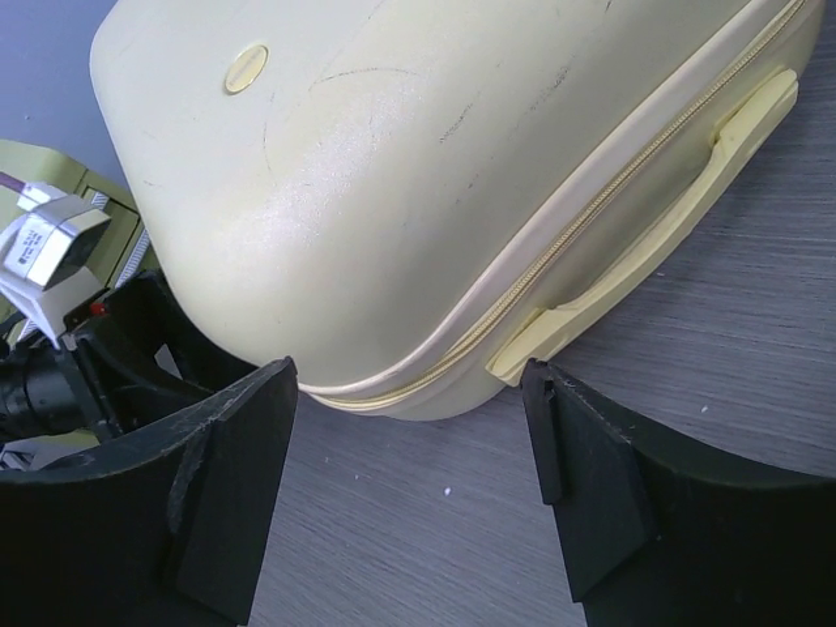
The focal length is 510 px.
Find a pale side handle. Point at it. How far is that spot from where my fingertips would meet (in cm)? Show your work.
Where the fingertips would meet: pixel (410, 374), depth ≈ 14.9 cm
Pale side handle: pixel (653, 242), depth ≈ 26.5 cm
Ahead = object depth - fingertip depth = 26.5 - 14.9 = 11.6 cm
Right of the fingertips ≈ 12.5 cm
Down from the fingertips ≈ -5.5 cm
Straight-line distance = √(ahead² + right² + down²) = √(11.6² + 12.5² + (-5.5)²) = 17.9 cm
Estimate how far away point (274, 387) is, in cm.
13.0
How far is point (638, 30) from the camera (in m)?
0.199
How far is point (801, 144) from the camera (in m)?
0.317
